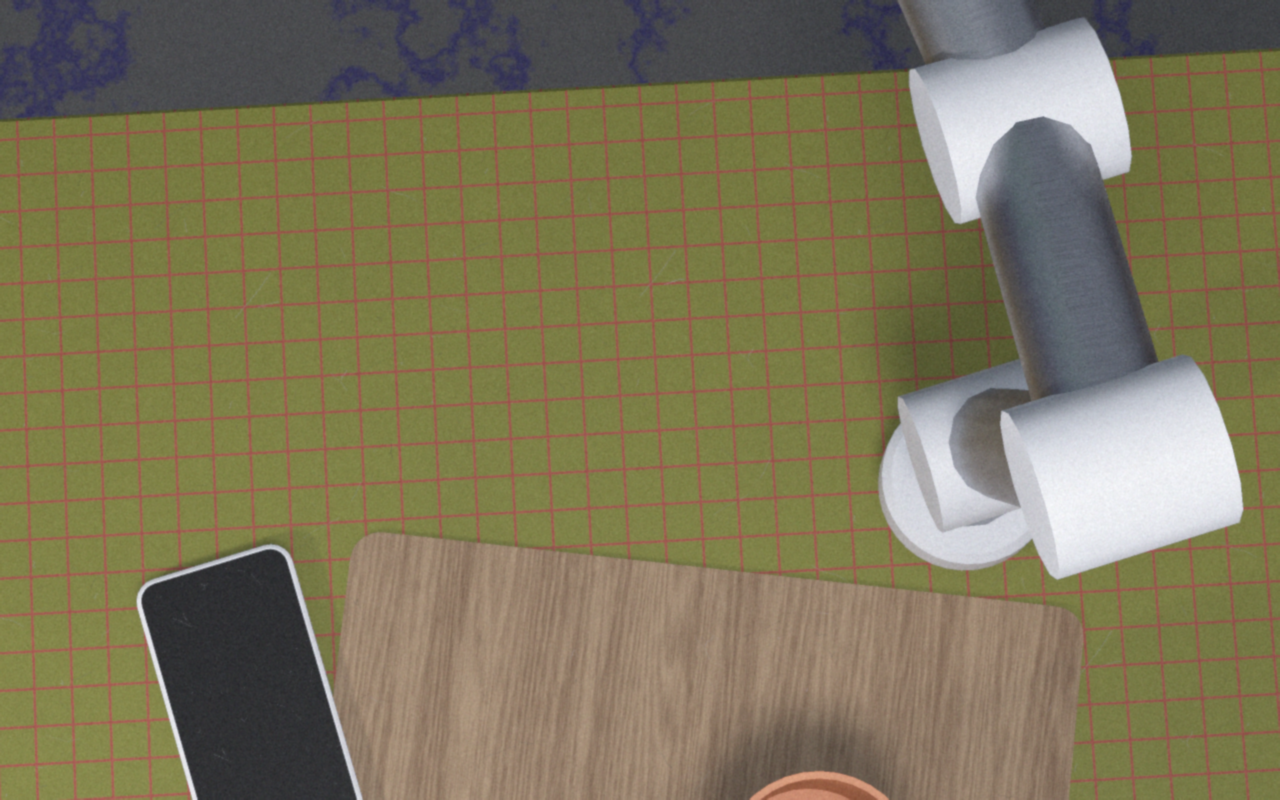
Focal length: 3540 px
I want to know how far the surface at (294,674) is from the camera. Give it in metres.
1.61
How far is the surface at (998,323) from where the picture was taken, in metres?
1.65
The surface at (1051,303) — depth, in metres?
1.23
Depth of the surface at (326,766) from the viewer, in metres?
1.61
